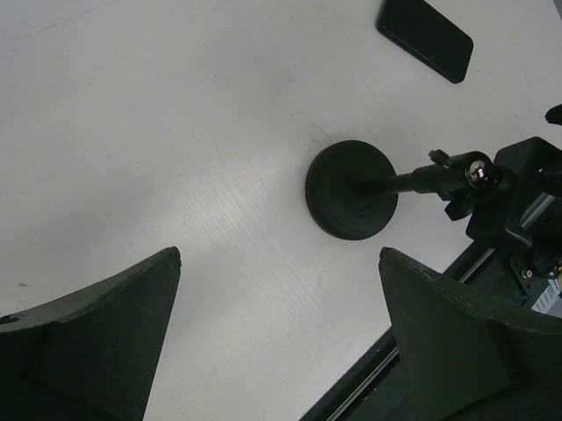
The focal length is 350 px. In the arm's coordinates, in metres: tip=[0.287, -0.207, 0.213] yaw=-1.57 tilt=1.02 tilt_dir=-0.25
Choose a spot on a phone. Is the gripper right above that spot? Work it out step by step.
Phone: pixel (408, 22)
Spot straight below the gripper: (205, 250)
Gap right in the picture ≈ 0.244 m
Gap up in the picture ≈ 0.284 m
Picture right, in the arm's axes = (cos(yaw), sin(yaw)) = (cos(-1.57), sin(-1.57)) = (0.001, -1.000)
Picture up, in the arm's axes = (-sin(yaw), cos(yaw)) = (1.000, 0.001)
Move = gap right × picture right + gap up × picture up = 0.244 × (0.001, -1.000) + 0.284 × (1.000, 0.001) = (0.284, -0.244) m
Target = tip + move = (0.287, -0.207) + (0.284, -0.244) = (0.571, -0.451) m
Length of the move = √(0.284² + (-0.244)²) = 0.374 m
Lined up (within 0.02 m)? 0.374 ≥ 0.02, so no
